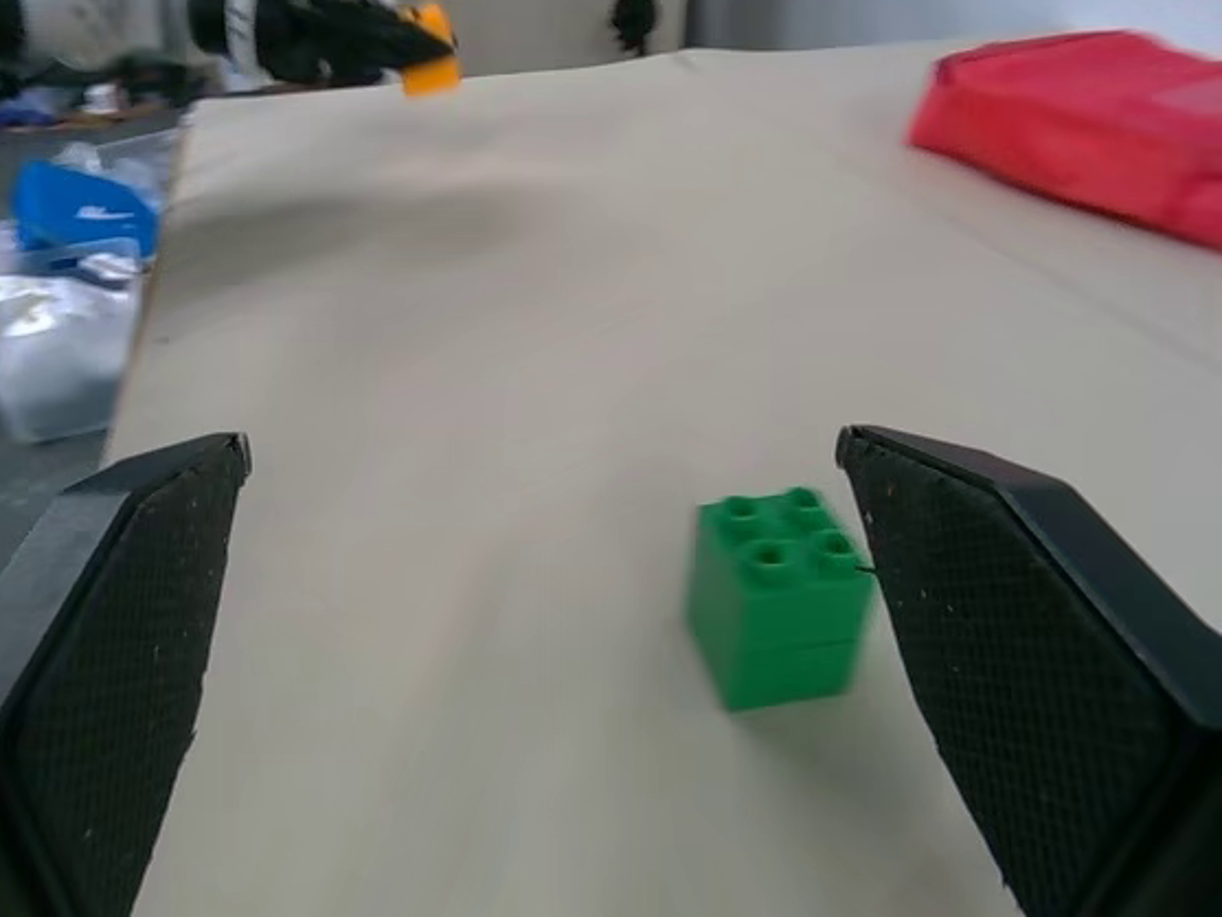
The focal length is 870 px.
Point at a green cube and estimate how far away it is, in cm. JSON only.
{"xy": [779, 597], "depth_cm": 18.2}
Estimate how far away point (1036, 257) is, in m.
0.394
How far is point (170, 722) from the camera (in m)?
0.076
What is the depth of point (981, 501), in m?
0.075
